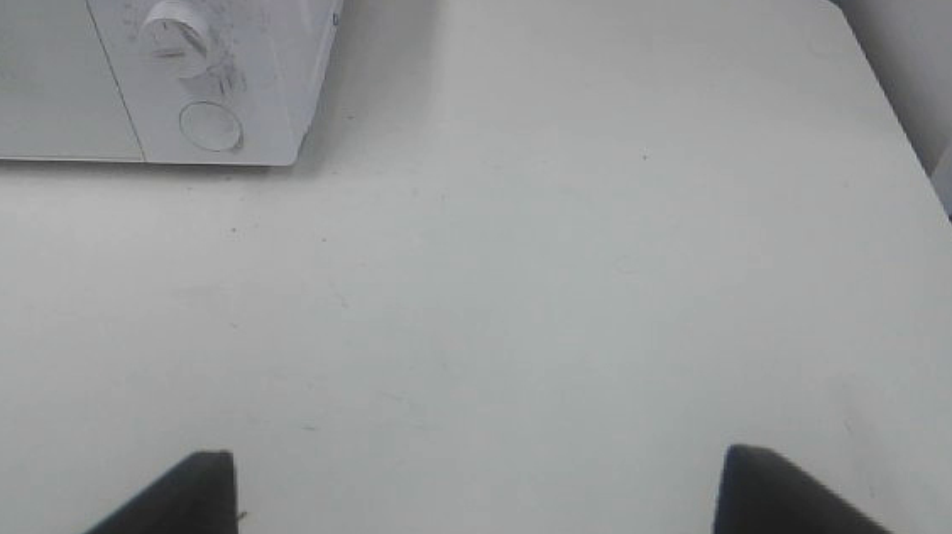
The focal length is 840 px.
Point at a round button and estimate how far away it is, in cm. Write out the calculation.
Pixel: (212, 127)
Edge pixels: (181, 126), (240, 126)
Apparent size = 240 - 181 = 59 px
Actual size: about 3.5 cm
Distance = focal length * actual size / apparent size = 840 * 3.5 / 59 = 49.8 cm
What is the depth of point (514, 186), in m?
0.537
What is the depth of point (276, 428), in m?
0.416
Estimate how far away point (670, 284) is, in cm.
48.1
